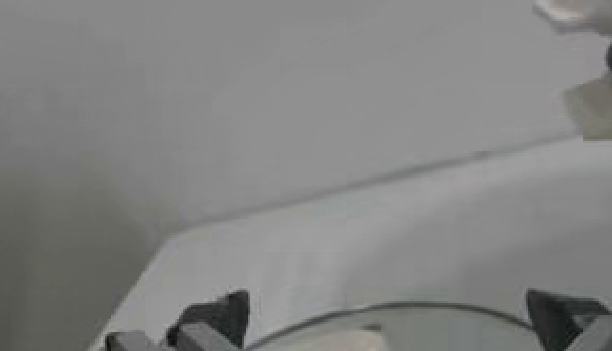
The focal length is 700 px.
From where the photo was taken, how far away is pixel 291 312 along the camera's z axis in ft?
1.750

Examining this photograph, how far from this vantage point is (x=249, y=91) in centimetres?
73.6

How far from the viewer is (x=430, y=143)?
733 millimetres

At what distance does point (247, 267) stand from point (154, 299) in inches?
3.38

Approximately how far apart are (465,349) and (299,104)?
0.377 metres

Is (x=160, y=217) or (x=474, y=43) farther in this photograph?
(x=160, y=217)

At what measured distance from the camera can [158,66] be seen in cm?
73.8

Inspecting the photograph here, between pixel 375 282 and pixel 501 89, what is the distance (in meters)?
0.281

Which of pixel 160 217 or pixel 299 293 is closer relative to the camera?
pixel 299 293

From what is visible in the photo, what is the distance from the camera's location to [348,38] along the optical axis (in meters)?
0.704

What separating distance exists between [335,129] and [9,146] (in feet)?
1.196

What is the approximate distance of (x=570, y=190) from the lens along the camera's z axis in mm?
584

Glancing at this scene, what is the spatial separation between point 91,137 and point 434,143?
0.374 m

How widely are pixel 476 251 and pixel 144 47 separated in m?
0.409

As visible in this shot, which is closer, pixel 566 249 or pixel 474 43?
pixel 566 249

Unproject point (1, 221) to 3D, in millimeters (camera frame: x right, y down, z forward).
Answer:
(-350, 53, 823)

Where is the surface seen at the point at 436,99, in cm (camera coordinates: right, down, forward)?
(13.7, -7.9, 71.6)

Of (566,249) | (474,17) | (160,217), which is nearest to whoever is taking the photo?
(566,249)

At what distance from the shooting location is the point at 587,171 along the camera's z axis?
0.610 m

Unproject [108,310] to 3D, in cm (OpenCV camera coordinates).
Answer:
(-23.4, 15.9, 84.8)

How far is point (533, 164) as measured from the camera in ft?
2.180

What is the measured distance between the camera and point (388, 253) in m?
0.577

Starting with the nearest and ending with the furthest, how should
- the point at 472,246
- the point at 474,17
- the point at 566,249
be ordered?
the point at 566,249
the point at 472,246
the point at 474,17
